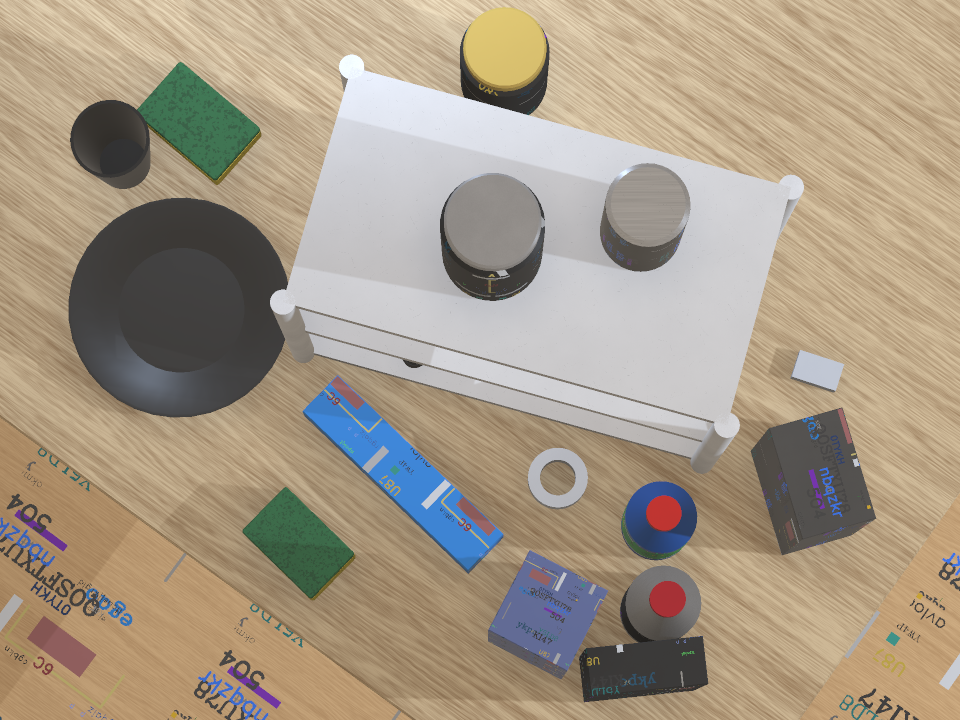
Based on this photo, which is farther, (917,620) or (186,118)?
(917,620)

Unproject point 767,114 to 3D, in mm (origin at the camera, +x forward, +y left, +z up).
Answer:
(2740, -263, 225)

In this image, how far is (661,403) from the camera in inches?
95.22

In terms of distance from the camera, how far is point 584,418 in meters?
2.69

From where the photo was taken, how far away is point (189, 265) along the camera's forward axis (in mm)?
2717

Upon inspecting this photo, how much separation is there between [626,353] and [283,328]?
29.7cm

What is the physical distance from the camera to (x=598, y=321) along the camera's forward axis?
242.8 centimetres

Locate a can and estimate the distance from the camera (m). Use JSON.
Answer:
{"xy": [644, 217], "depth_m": 2.316}

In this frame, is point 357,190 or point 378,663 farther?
point 378,663

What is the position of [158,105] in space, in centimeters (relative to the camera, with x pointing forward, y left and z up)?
(271.4, 29.2, 23.1)

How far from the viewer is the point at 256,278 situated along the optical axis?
2.71m

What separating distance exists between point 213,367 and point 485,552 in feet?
0.98

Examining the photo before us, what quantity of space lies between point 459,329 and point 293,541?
32.3 centimetres

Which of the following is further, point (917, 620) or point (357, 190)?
point (917, 620)

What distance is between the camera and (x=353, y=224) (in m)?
2.44

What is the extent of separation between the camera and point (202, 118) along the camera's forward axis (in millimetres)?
2712

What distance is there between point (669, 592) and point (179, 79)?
2.168ft

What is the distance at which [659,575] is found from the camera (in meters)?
2.53

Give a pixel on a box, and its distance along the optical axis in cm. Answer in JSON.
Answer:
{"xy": [812, 481], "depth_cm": 251.6}
